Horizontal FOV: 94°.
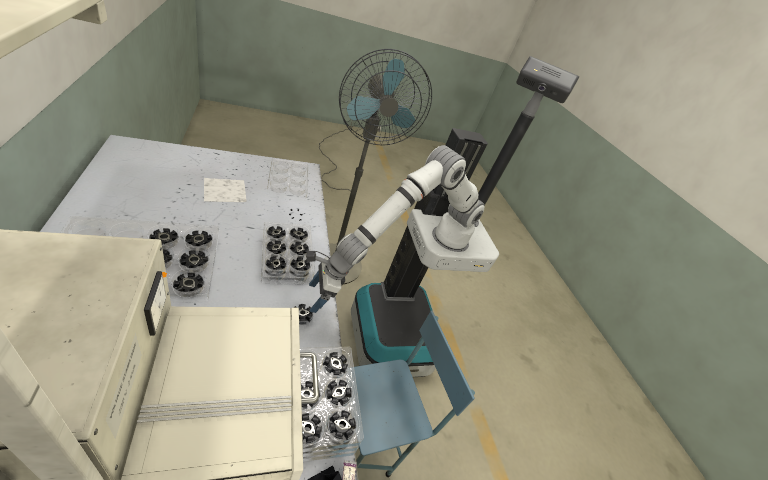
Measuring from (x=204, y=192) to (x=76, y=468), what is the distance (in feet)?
4.108

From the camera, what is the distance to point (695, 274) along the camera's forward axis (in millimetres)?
2152

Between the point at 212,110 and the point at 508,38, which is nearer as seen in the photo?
the point at 212,110

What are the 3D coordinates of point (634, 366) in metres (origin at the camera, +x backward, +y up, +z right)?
(-2.453, -0.860, 1.702)

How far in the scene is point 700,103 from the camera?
2.195 metres

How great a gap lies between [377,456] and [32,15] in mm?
1802

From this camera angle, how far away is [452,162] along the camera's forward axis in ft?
3.339

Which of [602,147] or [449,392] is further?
[602,147]

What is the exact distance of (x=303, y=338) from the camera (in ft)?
3.642

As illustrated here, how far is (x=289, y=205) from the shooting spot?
1.568 metres

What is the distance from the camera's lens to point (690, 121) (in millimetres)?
2240

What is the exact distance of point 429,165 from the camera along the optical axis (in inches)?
40.53

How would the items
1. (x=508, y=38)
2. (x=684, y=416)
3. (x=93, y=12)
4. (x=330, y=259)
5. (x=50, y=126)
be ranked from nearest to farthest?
1. (x=93, y=12)
2. (x=330, y=259)
3. (x=50, y=126)
4. (x=684, y=416)
5. (x=508, y=38)

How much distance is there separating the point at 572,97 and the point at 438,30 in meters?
1.508

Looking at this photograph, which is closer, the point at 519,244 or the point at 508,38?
the point at 519,244

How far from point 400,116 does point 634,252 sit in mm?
1966

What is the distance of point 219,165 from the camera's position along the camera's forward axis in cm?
164.2

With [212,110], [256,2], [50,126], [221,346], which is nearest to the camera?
[221,346]

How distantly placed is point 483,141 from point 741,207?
165.6 cm

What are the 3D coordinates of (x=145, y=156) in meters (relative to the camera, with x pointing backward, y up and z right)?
(-1.545, 0.357, -1.020)

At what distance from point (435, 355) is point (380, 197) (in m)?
2.102

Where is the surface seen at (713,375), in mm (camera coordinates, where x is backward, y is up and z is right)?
(-2032, -763, 1854)

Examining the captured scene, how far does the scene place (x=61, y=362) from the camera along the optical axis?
0.432 metres
